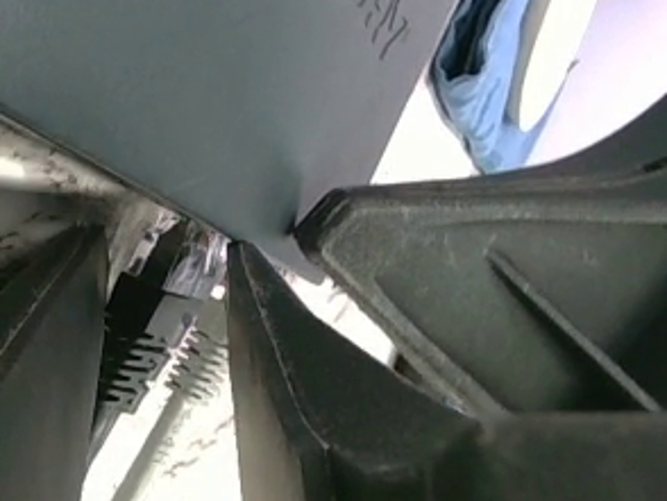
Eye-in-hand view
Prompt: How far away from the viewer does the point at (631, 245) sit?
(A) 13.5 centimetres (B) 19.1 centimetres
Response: B

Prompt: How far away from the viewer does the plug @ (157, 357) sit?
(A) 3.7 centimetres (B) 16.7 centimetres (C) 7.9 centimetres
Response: B

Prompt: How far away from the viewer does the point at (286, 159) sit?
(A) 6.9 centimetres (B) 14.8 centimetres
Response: B

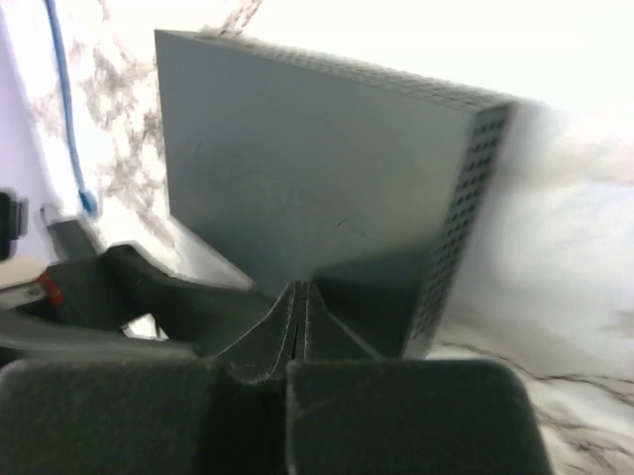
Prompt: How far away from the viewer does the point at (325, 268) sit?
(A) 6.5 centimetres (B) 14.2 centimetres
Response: B

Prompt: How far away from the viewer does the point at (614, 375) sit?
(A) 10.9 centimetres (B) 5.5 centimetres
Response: A

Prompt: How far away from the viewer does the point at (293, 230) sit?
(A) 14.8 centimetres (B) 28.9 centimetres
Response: A

